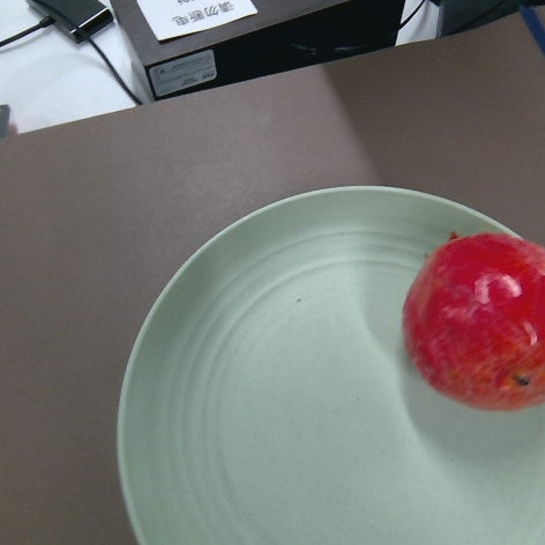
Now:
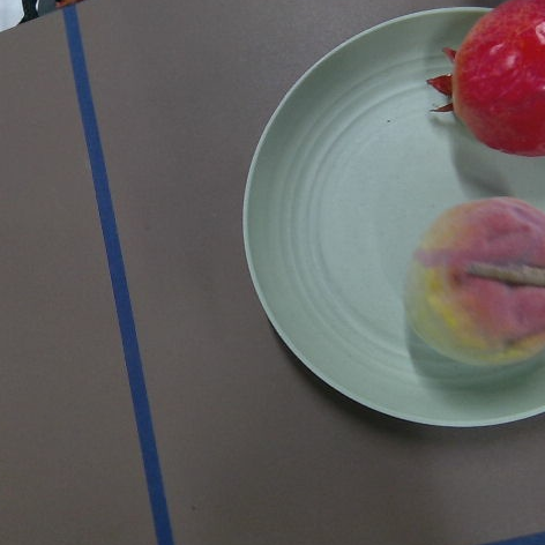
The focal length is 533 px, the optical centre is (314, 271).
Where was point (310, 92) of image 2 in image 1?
[208, 268]
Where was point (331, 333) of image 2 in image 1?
out of view
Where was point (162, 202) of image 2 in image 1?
[7, 402]
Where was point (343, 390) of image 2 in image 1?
out of view
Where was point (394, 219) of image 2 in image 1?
[311, 417]
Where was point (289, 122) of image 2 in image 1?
[182, 302]
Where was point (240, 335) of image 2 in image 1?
out of view
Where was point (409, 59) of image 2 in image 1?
[319, 233]
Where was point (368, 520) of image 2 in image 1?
out of view
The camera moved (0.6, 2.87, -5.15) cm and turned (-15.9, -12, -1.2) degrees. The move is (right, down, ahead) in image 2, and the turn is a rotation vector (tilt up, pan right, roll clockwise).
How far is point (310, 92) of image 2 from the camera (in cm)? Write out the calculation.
Same point in image 1: (208, 268)
Lens distortion: small
Corrected for the turn = (208, 268) rotated by (15.9, 12, 1.2) degrees = (321, 116)
Shift in y = 116 - 92 = 24 px
Pixels from centre = 116 - 271 = -155 px
Depth = (focal length * move down - pixels from centre * move ahead) / shift = (533 * 2.87 - (-155) * (-5.15)) / 24 = (1529.71 - 798.25) / 24 = 731.46 / 24 = 30.5 cm
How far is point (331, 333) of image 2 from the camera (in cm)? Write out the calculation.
Same point in image 1: out of view, so can't triangulate
Depth ≈ 29.7 cm
